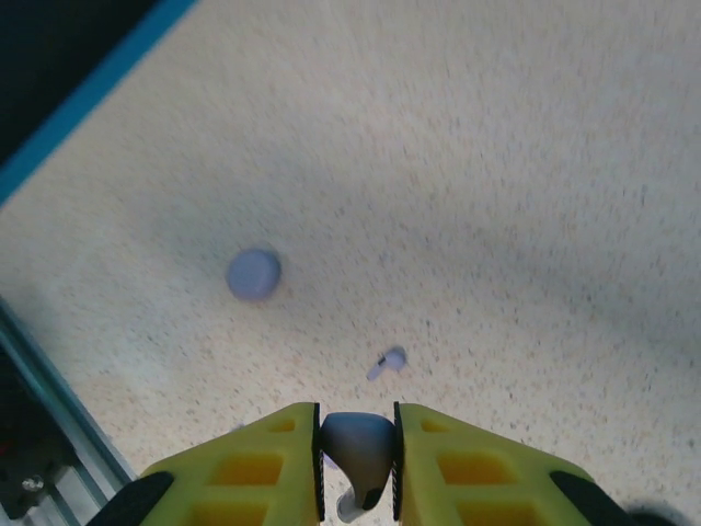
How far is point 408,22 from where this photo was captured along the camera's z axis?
47.8cm

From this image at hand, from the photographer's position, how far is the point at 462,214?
378 millimetres

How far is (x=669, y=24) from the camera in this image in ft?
1.292

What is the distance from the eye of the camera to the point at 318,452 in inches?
2.95

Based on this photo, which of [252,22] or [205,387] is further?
[252,22]

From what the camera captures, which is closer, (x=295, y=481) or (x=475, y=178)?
(x=295, y=481)

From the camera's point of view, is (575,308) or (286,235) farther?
(286,235)

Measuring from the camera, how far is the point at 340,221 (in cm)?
40.7

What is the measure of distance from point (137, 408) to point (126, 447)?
3.4cm

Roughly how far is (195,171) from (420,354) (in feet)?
1.047

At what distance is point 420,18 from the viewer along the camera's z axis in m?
0.476

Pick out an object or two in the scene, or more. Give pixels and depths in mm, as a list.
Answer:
- round disc (254, 275): 389 mm
- greyish-lavender earbud (358, 444): 82 mm

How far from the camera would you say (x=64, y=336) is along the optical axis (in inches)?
17.38

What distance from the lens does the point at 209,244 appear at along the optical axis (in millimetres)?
436

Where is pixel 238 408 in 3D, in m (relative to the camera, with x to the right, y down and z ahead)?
(-0.097, 0.120, 0.366)

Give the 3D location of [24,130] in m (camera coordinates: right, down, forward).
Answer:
(-0.454, -0.189, 0.588)

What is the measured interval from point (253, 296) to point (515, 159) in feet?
0.873

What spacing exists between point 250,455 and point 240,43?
57.7 cm
